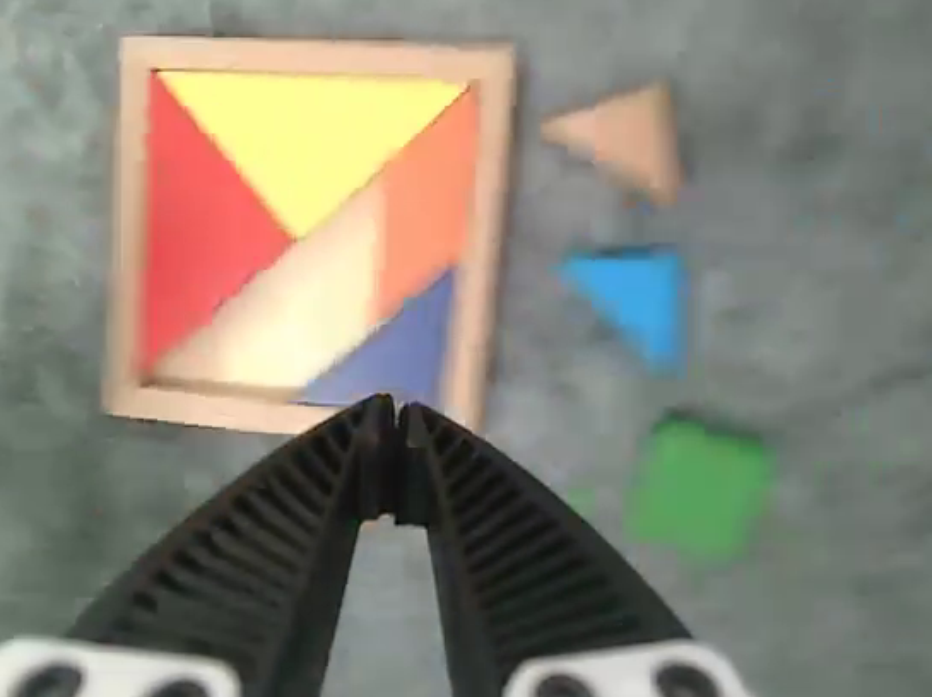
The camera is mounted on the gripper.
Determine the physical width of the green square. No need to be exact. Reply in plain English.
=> It measures about 37 millimetres.
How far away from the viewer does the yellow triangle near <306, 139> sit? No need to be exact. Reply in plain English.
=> Roughly 234 millimetres from the viewpoint.
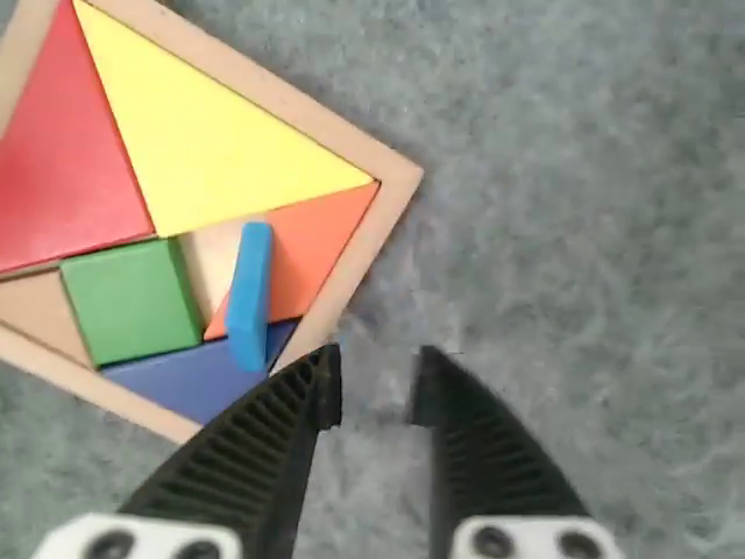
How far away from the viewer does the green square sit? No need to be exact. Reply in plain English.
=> Roughly 165 millimetres from the viewpoint.
